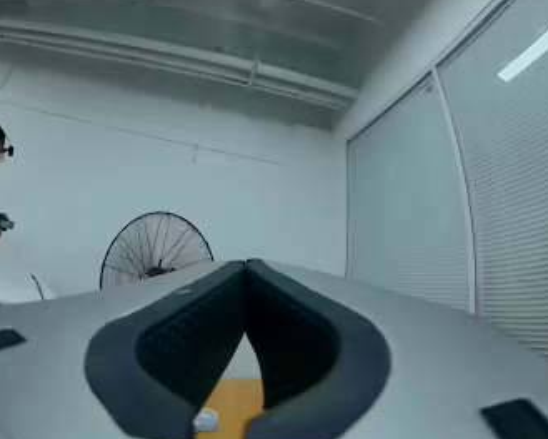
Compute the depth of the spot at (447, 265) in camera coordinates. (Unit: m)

~1.22 m.

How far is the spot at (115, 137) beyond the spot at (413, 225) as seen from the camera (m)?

~0.61 m.

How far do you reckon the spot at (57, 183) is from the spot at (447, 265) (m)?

~2.98 m.

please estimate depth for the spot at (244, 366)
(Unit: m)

~2.05 m.

